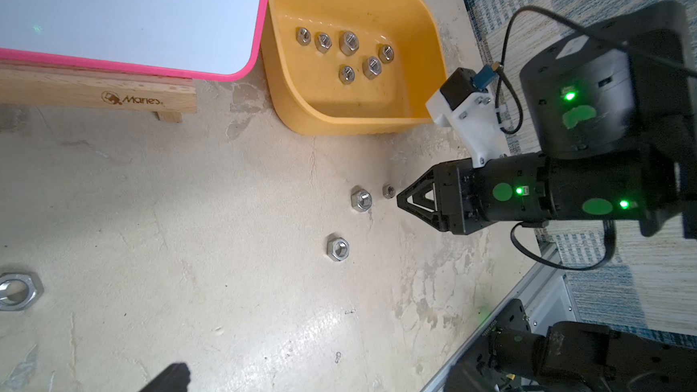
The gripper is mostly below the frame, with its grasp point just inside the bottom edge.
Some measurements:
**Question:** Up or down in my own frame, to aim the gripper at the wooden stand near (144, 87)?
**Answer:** up

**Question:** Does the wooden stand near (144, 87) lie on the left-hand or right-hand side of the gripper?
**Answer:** left

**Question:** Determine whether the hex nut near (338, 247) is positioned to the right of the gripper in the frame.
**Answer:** yes

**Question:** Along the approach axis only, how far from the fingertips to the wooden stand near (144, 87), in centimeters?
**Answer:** 14.7 cm

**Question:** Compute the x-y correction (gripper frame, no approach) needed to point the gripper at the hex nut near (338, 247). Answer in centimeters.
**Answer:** 1.9 cm right and 7.9 cm down

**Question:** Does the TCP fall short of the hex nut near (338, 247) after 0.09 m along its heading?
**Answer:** yes

